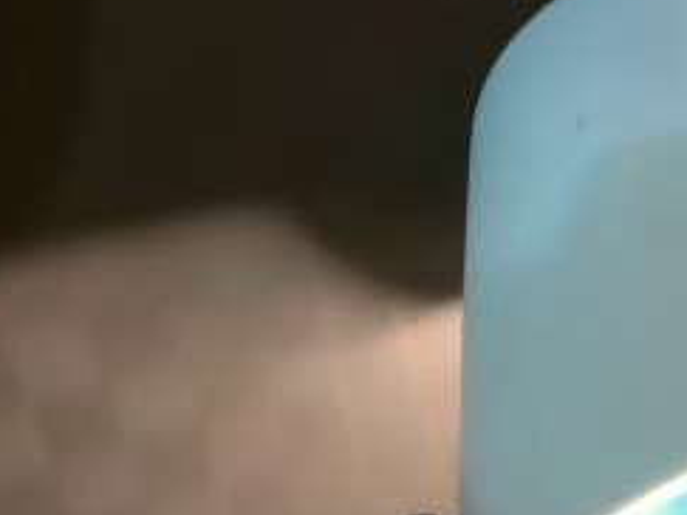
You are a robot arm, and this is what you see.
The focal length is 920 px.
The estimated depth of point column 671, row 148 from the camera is 86 millimeters.
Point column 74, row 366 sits 155 millimeters from the camera.
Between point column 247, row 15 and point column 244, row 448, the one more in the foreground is point column 247, row 15.
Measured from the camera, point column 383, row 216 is 154 millimeters away.
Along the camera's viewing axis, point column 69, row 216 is 148 millimeters out.
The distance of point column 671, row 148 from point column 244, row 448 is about 101 millimeters.
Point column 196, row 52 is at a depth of 142 millimeters.
